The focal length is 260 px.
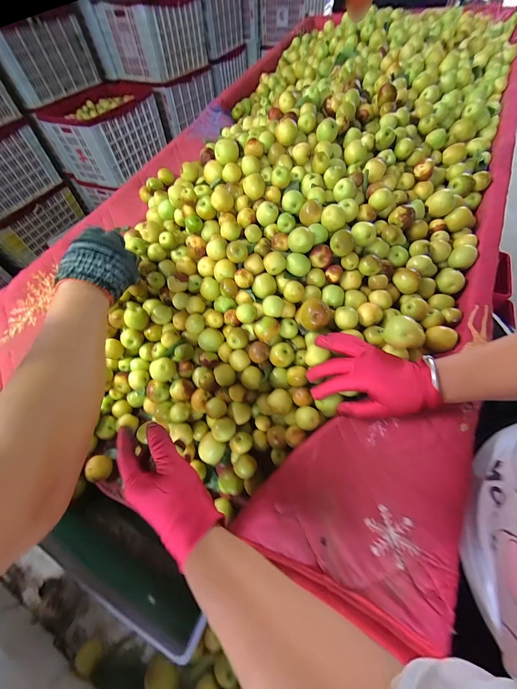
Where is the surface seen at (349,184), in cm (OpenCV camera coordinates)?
(15.7, -27.7, 44.7)

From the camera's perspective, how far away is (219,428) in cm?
39.5

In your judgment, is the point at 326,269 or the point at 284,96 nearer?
the point at 326,269

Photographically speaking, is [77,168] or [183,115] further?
[183,115]

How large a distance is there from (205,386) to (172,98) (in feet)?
6.095

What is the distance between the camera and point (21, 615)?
0.354 m

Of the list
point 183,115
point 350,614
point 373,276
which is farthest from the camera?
point 183,115

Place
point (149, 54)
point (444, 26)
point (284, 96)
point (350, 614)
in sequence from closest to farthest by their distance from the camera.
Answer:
point (350, 614) → point (284, 96) → point (444, 26) → point (149, 54)

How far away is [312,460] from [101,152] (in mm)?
1596

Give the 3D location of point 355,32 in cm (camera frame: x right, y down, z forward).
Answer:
(28.7, -92.2, 76.4)

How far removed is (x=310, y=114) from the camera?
0.497 meters

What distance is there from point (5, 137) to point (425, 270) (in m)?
1.769

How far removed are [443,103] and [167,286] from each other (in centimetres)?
72.3

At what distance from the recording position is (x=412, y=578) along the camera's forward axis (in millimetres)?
260

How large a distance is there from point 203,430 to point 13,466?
281mm

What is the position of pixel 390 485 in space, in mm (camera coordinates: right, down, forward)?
(154, 165, 302)

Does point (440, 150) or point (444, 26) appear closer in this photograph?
point (440, 150)

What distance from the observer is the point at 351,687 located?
0.534ft

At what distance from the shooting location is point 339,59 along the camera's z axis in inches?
26.47

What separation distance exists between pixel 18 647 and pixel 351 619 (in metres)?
0.397

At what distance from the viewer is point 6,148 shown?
1.165m

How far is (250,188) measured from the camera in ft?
1.503

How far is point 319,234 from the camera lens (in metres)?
0.430
